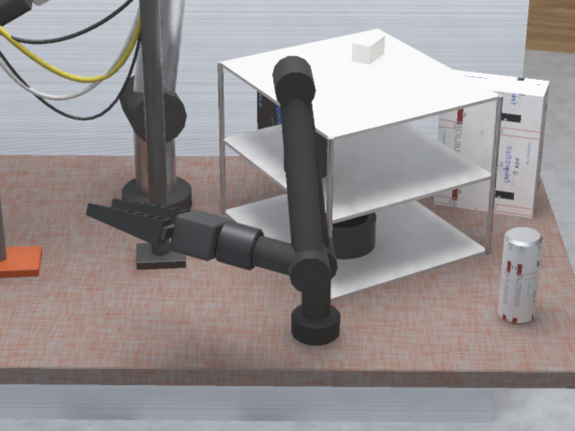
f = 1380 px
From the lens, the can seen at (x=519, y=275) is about 1.9 m away.
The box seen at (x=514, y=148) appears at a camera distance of 2.2 m.
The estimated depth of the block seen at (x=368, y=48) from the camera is 2.1 m.
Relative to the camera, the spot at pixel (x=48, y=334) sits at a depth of 1.9 m.
